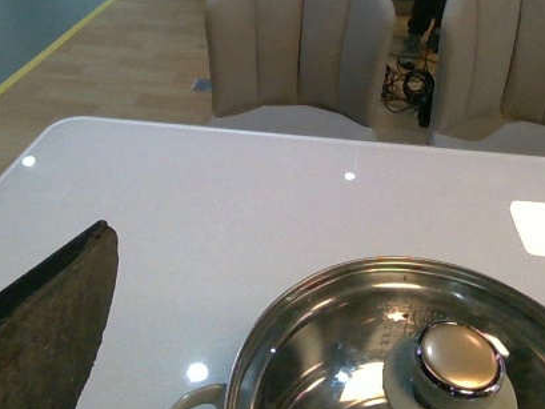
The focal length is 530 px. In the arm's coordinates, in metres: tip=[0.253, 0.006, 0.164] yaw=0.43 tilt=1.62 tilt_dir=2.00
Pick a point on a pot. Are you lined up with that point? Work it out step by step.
Pot: pixel (300, 337)
Going straight down, the gripper lands: below the picture
Error right in the picture ≈ 0.009 m
Error up in the picture ≈ 0.176 m
Picture right, in the arm's axes = (cos(yaw), sin(yaw)) = (cos(0.43), sin(0.43)) = (0.909, 0.417)
Picture up, in the arm's axes = (-sin(yaw), cos(yaw)) = (-0.417, 0.909)
Move = error right × picture right + error up × picture up = 0.009 × (0.909, 0.417) + 0.176 × (-0.417, 0.909) = (-0.065, 0.164) m
New position = tip + move = (0.253, 0.006) + (-0.065, 0.164) = (0.188, 0.170) m
Length of the move = √((-0.065)² + 0.164²) = 0.176 m
Lined up (within 0.02 m)? 0.176 ≥ 0.02, so no
